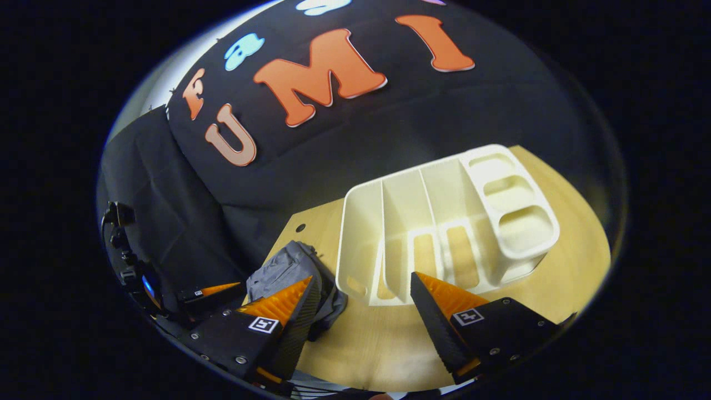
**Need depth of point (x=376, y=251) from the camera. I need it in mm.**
420 mm.

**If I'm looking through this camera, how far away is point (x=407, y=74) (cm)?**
34.3 cm.

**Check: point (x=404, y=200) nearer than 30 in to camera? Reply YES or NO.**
YES.

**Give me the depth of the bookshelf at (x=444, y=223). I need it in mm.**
371 mm.

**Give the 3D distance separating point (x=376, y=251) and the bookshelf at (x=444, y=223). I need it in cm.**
18.1 cm.

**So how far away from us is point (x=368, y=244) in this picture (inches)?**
16.0 in.

